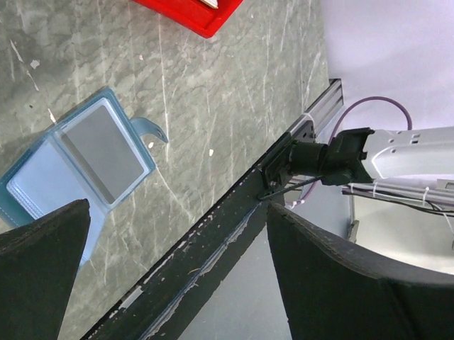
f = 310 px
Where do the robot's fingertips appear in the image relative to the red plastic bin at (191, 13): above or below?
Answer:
Below
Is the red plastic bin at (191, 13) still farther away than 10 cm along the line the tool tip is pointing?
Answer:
Yep
